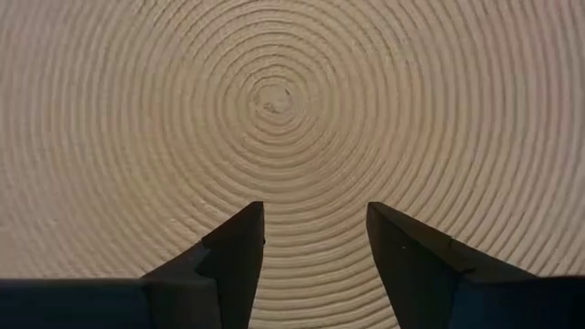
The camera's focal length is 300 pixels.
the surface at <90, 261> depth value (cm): 15.2
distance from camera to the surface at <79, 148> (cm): 15.1
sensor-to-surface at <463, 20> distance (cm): 14.2
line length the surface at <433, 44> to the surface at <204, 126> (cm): 11.8
